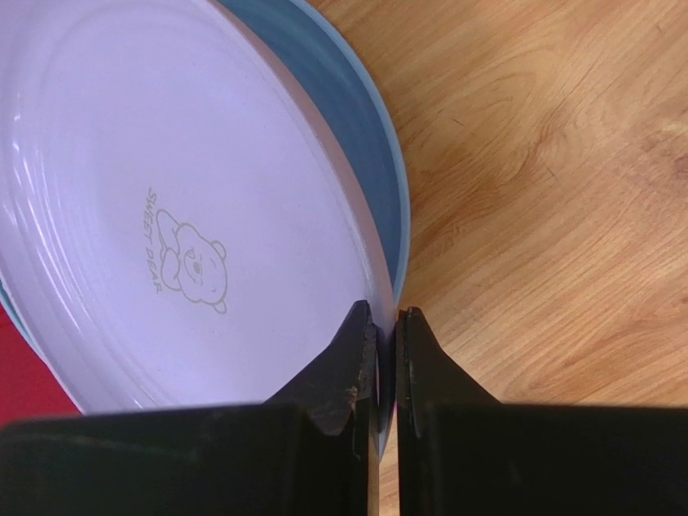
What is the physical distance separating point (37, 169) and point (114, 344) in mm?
73

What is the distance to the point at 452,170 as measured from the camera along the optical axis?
203mm

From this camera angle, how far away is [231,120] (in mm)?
148

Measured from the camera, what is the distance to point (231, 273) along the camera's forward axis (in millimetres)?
178

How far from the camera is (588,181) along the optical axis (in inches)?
7.40

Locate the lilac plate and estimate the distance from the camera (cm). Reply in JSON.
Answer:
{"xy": [159, 187], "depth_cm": 18.2}

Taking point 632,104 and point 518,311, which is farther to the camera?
point 518,311

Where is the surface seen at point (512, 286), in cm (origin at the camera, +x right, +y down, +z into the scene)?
(6.8, 1.1, 20.5)

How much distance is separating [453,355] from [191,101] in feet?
0.46

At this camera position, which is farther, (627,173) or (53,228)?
(53,228)

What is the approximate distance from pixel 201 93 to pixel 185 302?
0.263ft

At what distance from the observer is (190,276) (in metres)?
0.19

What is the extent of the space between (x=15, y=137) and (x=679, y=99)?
239mm

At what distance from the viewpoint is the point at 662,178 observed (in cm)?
18.0

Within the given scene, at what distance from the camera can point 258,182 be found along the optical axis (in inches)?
6.04

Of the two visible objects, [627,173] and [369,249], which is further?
[627,173]

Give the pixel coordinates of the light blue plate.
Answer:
[361, 125]

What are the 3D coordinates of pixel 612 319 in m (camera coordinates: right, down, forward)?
(0.105, 0.024, 0.195)

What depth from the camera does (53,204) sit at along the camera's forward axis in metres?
0.21
